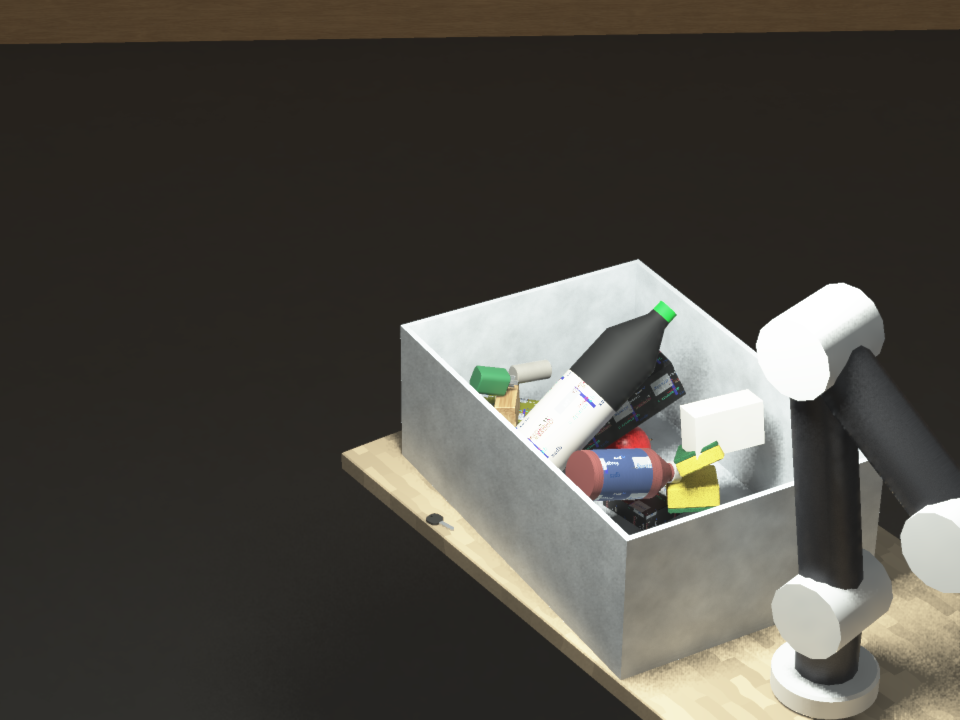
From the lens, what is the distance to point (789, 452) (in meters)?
3.433

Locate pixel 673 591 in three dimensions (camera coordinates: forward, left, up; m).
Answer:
(3.157, -0.247, -0.295)

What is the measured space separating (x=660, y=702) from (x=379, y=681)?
1.364m

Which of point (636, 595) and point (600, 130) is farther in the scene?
point (600, 130)

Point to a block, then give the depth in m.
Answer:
[723,422], 3.360 m

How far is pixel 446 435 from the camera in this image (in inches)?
136.71

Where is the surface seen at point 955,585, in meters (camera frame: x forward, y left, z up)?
(2.875, -0.552, -0.262)

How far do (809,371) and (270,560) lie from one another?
2047 mm

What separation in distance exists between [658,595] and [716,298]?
2.536m

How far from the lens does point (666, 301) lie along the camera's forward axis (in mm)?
3627

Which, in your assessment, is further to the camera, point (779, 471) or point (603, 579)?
point (779, 471)

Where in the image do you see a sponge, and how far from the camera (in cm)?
[694, 492], 340.6 cm

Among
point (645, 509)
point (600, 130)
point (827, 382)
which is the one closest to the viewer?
point (827, 382)

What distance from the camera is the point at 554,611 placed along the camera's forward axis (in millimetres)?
3307

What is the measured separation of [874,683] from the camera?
3131 millimetres

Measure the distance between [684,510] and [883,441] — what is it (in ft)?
1.854

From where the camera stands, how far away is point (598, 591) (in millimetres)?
3176

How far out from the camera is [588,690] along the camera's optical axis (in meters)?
4.423

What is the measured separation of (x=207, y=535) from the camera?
482.2 cm
